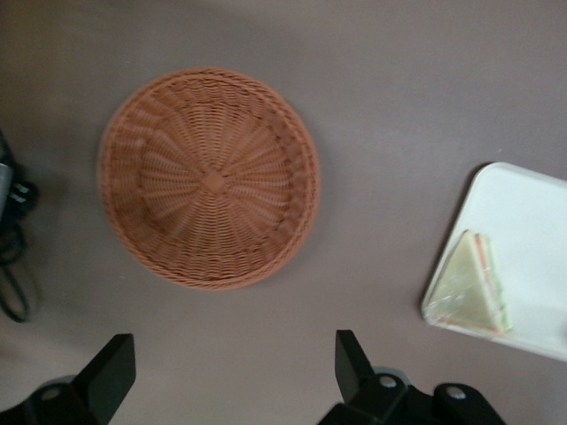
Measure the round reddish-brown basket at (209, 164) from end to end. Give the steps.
Actual size ≈ 29.2 cm
Edges: (209, 68), (209, 289)
Apparent size = 289 − 68 = 221 px
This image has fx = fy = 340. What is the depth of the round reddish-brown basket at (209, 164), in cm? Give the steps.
Distance = focal length × actual size ÷ apparent size = 340 × 29.2 ÷ 221 = 44.9 cm
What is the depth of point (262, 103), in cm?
43.8
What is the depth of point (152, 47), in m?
0.470
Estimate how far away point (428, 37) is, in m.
0.465
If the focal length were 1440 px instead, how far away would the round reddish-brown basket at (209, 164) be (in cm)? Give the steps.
Distance = focal length × actual size ÷ apparent size = 1440 × 29.2 ÷ 221 = 190.3 cm
